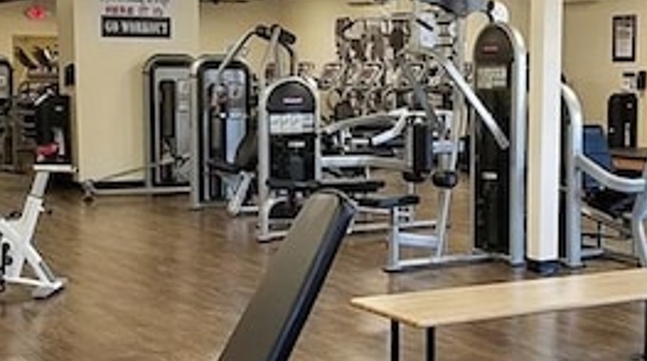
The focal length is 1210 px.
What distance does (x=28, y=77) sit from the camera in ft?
56.3

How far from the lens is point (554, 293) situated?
4.82m

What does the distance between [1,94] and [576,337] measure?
1213 centimetres

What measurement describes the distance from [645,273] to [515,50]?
2.57 m

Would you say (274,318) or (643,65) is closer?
(274,318)

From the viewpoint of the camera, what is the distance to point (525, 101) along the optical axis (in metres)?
7.58

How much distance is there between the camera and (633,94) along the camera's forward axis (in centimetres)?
1438

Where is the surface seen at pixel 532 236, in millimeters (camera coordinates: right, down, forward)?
(1335, 361, 7612)

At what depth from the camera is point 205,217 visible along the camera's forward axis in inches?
419

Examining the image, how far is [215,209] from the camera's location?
11.2m

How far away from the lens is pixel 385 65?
1214cm

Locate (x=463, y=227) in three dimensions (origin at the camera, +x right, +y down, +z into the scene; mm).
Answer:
(1150, 383, 9810)

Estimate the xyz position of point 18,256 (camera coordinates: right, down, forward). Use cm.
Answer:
(-172, 43, 703)

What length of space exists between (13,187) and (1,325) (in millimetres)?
7030

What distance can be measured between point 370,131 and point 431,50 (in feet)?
12.9

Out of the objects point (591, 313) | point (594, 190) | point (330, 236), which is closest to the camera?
point (330, 236)

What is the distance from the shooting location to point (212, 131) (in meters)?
11.7

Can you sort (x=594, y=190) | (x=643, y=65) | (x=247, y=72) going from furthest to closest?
(x=643, y=65), (x=247, y=72), (x=594, y=190)

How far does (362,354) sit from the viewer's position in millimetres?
5450

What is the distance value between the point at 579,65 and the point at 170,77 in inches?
223

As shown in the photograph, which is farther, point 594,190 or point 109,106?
point 109,106

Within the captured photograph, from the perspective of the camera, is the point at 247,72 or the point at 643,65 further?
the point at 643,65

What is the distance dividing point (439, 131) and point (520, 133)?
0.83 metres
